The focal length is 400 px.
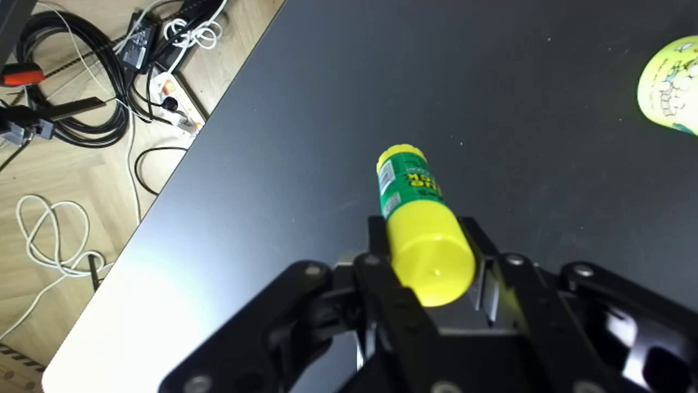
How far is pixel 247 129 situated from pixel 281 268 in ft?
0.53

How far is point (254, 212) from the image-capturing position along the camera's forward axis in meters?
0.43

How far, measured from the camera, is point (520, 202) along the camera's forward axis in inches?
17.03

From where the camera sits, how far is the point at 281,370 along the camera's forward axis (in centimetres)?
9.8

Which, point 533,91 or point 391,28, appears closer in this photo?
point 391,28

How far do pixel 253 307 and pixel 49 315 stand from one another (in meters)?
1.65

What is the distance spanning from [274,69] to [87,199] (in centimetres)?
110.9

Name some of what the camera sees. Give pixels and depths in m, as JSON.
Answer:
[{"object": "mug", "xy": [673, 90], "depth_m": 0.347}]

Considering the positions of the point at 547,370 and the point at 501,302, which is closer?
the point at 547,370

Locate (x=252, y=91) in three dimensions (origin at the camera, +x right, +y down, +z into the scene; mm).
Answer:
(-93, -101, 380)

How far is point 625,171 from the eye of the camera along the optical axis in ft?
1.39

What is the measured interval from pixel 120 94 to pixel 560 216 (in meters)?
1.10

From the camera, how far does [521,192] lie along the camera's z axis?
1.405 ft

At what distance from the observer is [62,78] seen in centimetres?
107.2

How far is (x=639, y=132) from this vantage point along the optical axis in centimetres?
40.7

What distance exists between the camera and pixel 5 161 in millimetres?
1145

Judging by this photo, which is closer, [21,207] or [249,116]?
[249,116]

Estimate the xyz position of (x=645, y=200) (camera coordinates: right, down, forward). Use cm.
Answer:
(32.1, 0.2, 43.6)
